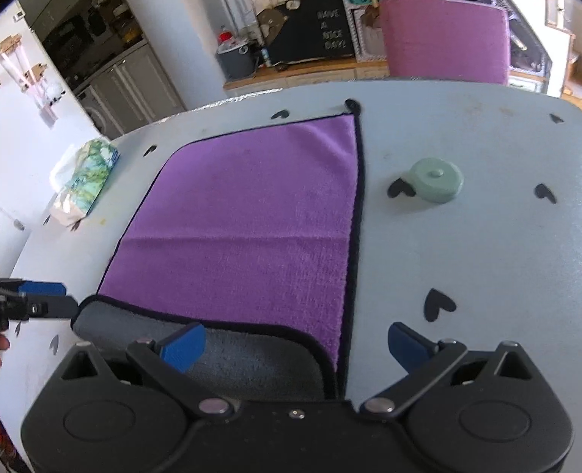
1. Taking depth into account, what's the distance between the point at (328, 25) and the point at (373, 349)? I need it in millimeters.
Looks like 1987 millimeters.
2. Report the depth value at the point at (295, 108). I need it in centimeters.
It's roughly 39.5 centimeters from the lens.
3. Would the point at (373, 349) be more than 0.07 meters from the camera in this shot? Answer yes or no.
yes
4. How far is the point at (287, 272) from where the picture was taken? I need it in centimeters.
It's 22.9 centimeters away.
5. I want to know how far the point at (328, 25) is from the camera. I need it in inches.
Looks like 58.3 inches.
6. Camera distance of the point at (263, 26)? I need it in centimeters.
159.2 centimeters.
